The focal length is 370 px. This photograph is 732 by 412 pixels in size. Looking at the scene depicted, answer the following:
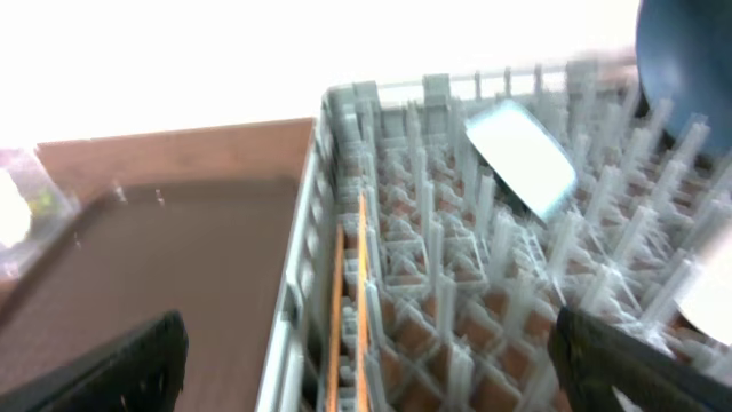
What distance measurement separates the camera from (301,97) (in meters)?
0.60

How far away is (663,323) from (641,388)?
0.937 ft

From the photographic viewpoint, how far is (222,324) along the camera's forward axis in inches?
13.69

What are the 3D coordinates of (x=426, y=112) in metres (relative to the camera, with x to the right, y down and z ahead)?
(0.084, -0.121, 0.491)

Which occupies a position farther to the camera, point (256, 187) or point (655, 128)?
point (256, 187)

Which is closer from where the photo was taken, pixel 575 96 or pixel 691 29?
pixel 691 29

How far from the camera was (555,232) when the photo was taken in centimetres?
37.1

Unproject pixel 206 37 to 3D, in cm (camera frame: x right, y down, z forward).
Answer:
(-23.1, -24.8, 54.6)

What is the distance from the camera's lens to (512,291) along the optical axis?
1.084 ft

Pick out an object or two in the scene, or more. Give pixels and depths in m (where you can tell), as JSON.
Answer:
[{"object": "rack", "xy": [456, 264], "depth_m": 0.355}, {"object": "chopsticks", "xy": [363, 300]}]

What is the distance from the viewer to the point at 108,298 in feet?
1.26

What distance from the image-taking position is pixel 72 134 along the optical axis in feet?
2.17

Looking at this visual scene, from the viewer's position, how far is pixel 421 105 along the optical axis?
489mm

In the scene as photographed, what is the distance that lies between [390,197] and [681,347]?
0.939 feet

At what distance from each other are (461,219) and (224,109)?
17.20 inches

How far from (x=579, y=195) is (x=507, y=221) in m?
0.18

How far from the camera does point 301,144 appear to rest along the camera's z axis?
0.57 m

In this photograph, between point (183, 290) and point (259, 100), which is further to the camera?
point (259, 100)
